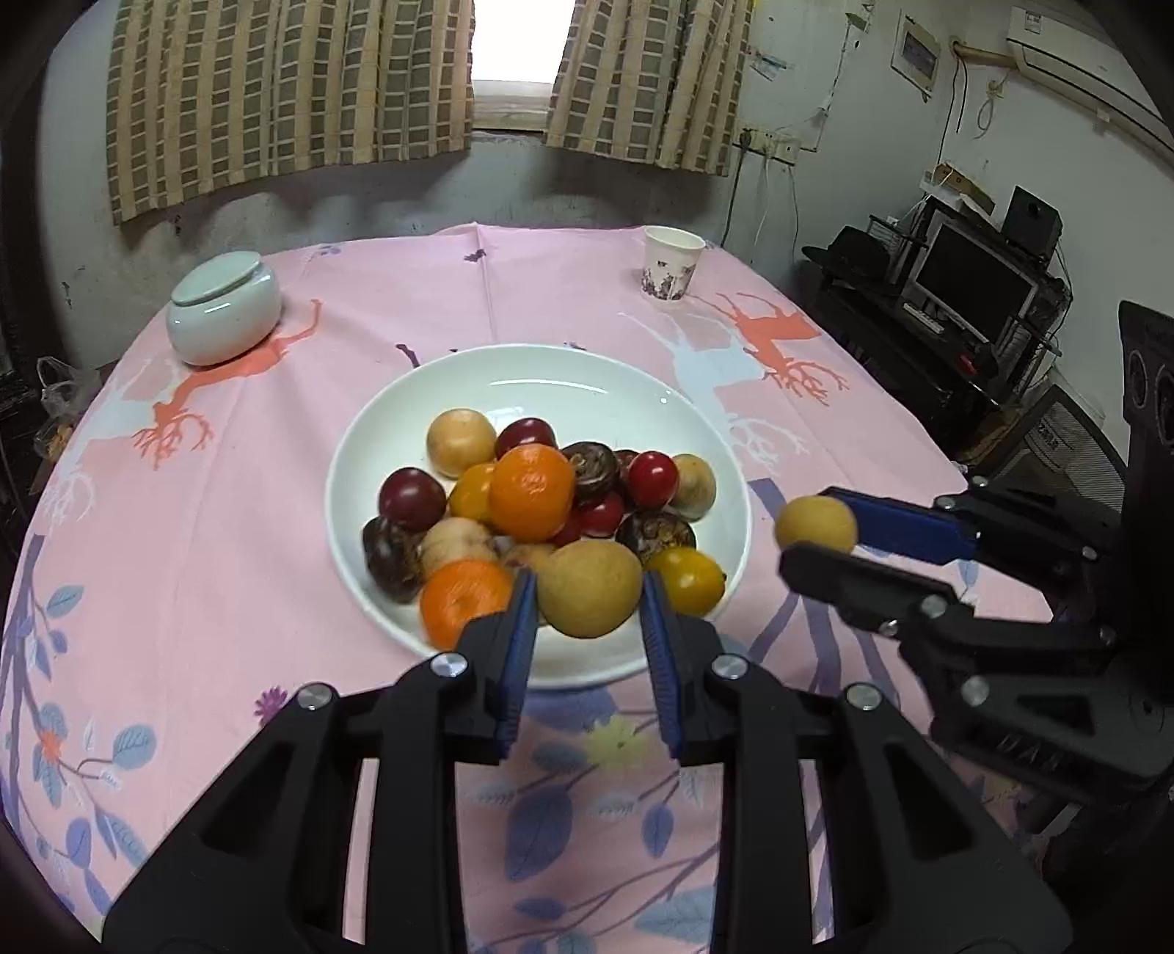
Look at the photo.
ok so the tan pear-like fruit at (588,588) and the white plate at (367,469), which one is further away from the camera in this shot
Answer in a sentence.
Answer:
Given the tan pear-like fruit at (588,588) and the white plate at (367,469), the farther one from the lens is the white plate.
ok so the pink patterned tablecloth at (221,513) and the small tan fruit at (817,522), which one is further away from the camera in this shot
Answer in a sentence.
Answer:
Given the pink patterned tablecloth at (221,513) and the small tan fruit at (817,522), the farther one from the lens is the pink patterned tablecloth.
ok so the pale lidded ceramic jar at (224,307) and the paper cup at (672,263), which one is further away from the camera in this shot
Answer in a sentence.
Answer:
Given the pale lidded ceramic jar at (224,307) and the paper cup at (672,263), the farther one from the lens is the paper cup.
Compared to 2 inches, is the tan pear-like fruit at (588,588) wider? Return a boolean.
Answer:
False
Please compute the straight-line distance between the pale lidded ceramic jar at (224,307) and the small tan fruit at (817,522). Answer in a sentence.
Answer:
Measured in 3D, the distance from the pale lidded ceramic jar at (224,307) to the small tan fruit at (817,522) is 48.0 centimetres.
